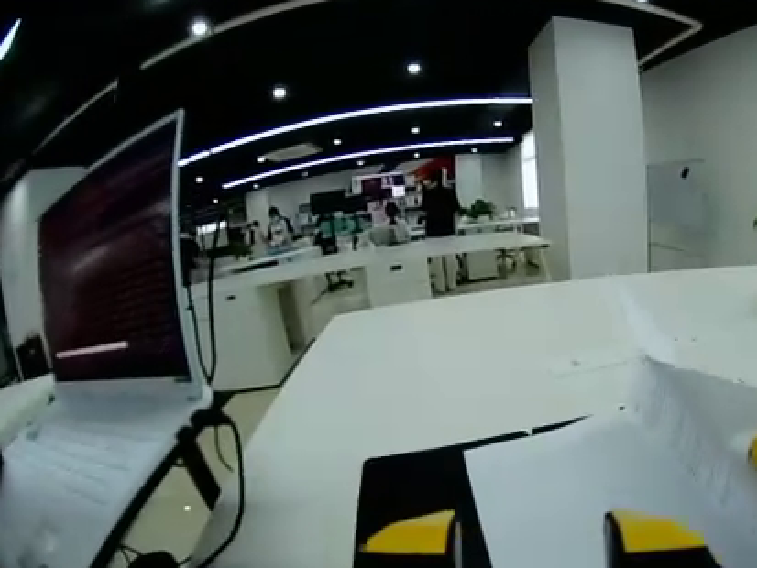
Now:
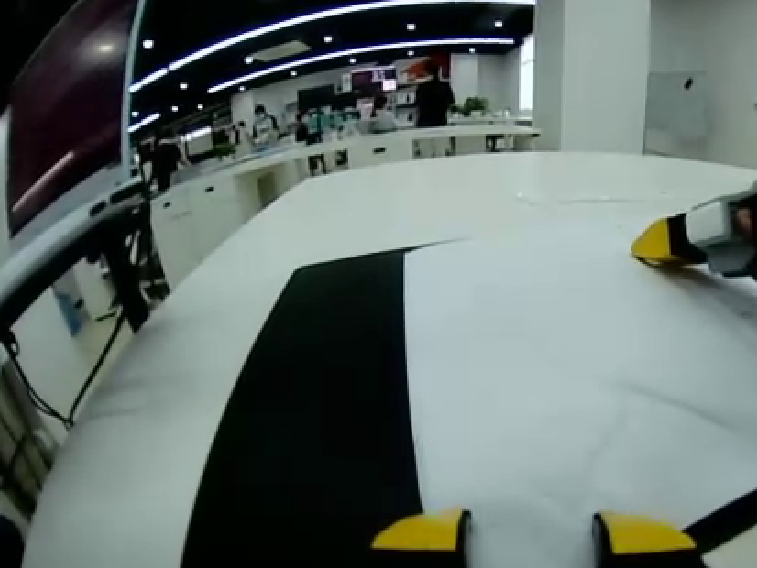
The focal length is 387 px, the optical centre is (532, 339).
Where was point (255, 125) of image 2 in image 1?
[270, 227]
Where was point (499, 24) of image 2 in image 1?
[498, 124]
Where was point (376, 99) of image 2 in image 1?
[387, 206]
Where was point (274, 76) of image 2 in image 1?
[286, 175]
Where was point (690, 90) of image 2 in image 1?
[687, 179]
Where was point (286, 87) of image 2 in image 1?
[299, 187]
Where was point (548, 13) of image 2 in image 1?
[546, 113]
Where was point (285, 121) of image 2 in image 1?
[298, 223]
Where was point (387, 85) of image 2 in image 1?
[396, 191]
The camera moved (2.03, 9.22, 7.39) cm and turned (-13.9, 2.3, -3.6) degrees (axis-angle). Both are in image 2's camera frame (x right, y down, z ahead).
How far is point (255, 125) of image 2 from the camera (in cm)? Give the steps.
In image 1: (270, 227)
Lens distortion: too large to triangulate
Depth ≈ 386.3 cm
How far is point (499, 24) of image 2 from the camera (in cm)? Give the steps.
In image 1: (498, 124)
Lens distortion: too large to triangulate
Depth ≈ 490.7 cm
